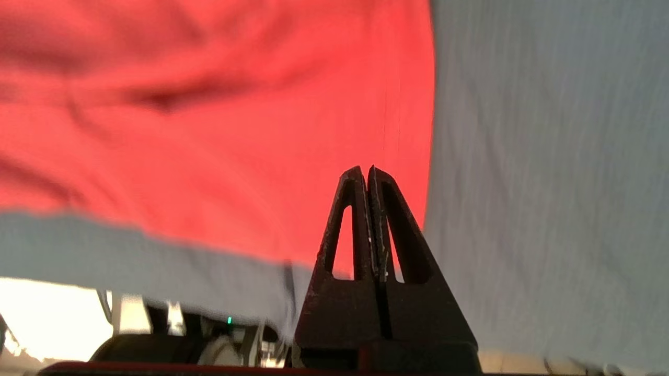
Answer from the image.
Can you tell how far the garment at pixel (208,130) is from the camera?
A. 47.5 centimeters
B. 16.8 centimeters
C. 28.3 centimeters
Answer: B
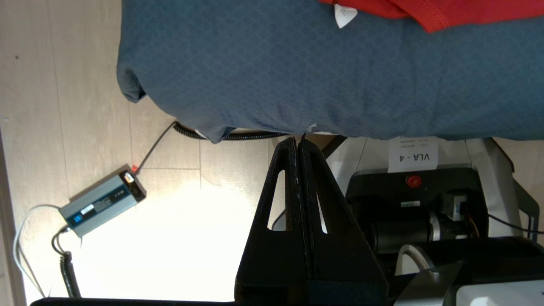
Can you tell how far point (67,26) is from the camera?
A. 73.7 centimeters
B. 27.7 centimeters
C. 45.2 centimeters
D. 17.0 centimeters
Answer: A
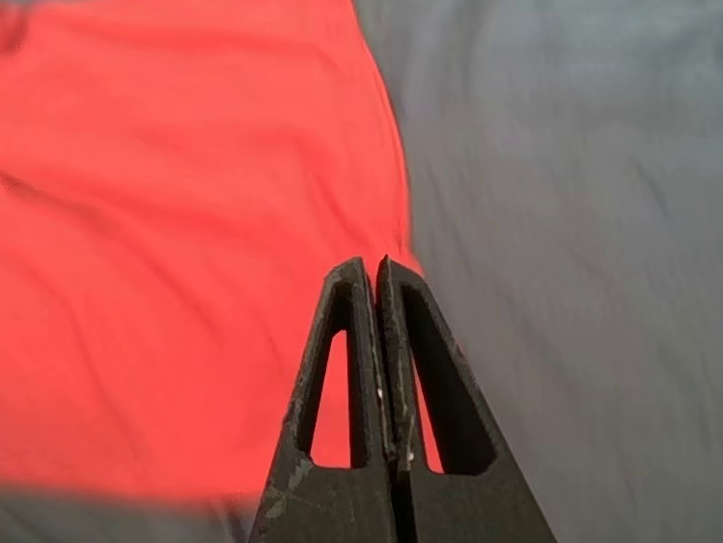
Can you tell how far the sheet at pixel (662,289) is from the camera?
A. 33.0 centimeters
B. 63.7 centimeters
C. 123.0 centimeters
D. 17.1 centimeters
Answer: A
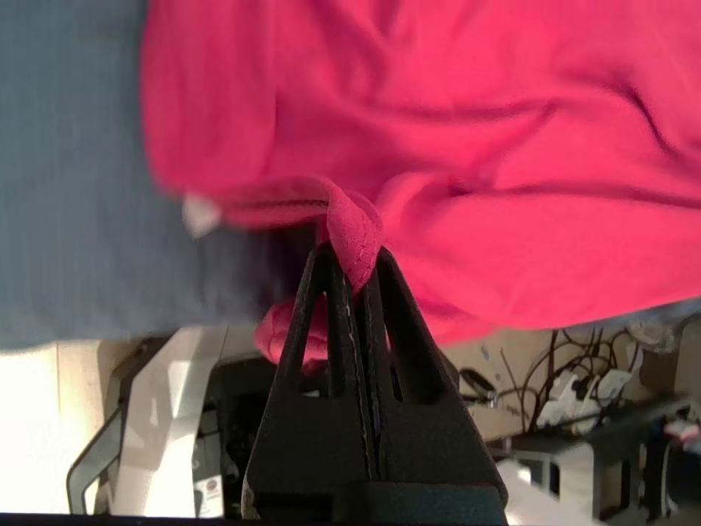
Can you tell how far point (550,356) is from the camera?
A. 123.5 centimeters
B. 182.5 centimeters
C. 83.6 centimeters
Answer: A
